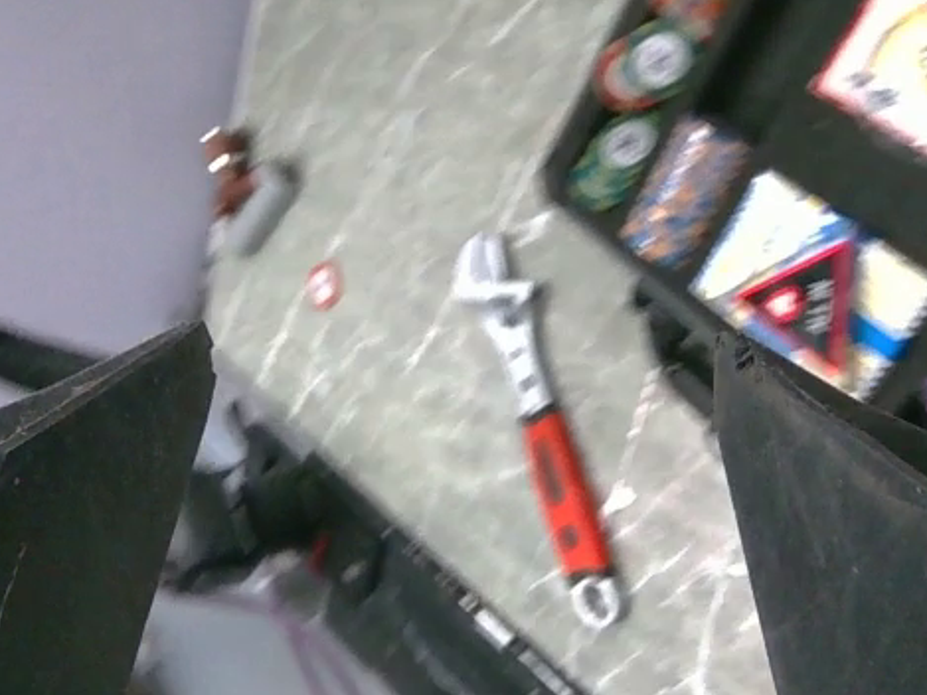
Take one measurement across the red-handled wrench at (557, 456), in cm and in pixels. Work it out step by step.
Physical span ≈ 25.2 cm
Opposite edges: (474, 236), (618, 616)
Span in the image = √((618 - 474)² + (616 - 236)²) = 406 px
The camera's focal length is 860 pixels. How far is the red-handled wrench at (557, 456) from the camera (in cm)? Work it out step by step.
Depth = focal length · physical span / span in the image = 860 · 25.2 / 406 = 53.4 cm
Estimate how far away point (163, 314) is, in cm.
90.3
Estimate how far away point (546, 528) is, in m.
0.555
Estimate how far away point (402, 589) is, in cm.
65.4
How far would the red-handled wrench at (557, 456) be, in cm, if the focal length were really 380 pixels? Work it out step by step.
Depth = focal length · physical span / span in the image = 380 · 25.2 / 406 = 23.6 cm
